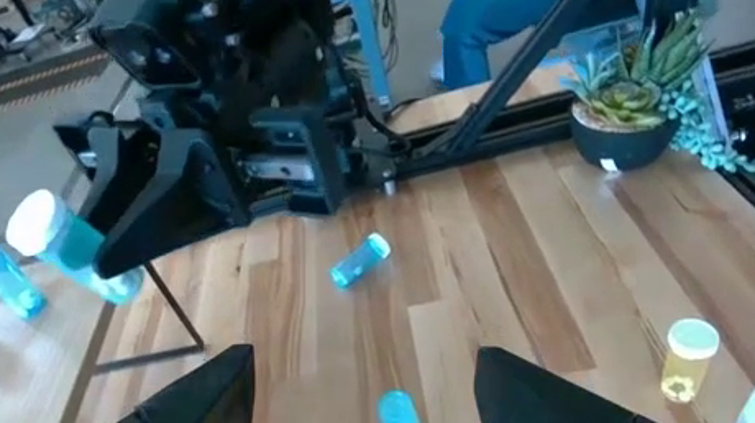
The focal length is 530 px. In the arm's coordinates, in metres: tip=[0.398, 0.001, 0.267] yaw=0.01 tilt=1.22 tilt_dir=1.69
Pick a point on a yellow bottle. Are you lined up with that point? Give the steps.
Yellow bottle: pixel (693, 340)
Going straight down, the gripper lands: below the image
Error right in the image ≈ 0.162 m
Error up in the image ≈ 0.151 m
Image right, in the arm's axes = (cos(yaw), sin(yaw)) = (cos(0.01), sin(0.01)) = (1.000, 0.010)
Image up, in the arm's axes = (-sin(yaw), cos(yaw)) = (-0.010, 1.000)
Move = error right × image right + error up × image up = 0.162 × (1.000, 0.010) + 0.151 × (-0.010, 1.000) = (0.160, 0.153) m
Target = tip + move = (0.398, 0.001) + (0.160, 0.153) = (0.558, 0.154) m
Distance to move = √(0.160² + 0.153²) = 0.221 m
Lined up (within 0.02 m)? 0.221 ≥ 0.02, so no
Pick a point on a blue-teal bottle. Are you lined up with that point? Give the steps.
Blue-teal bottle: pixel (398, 417)
Going straight down, the gripper lands: below the image
Error right in the image ≈ -0.027 m
Error up in the image ≈ 0.136 m
Image right, in the arm's axes = (cos(yaw), sin(yaw)) = (cos(0.01), sin(0.01)) = (1.000, 0.010)
Image up, in the arm's axes = (-sin(yaw), cos(yaw)) = (-0.010, 1.000)
Move = error right × image right + error up × image up = -0.027 × (1.000, 0.010) + 0.136 × (-0.010, 1.000) = (-0.028, 0.136) m
Target = tip + move = (0.398, 0.001) + (-0.028, 0.136) = (0.370, 0.137) m
Distance to move = √((-0.028)² + 0.136²) = 0.139 m
Lined up (within 0.02 m)? 0.139 ≥ 0.02, so no
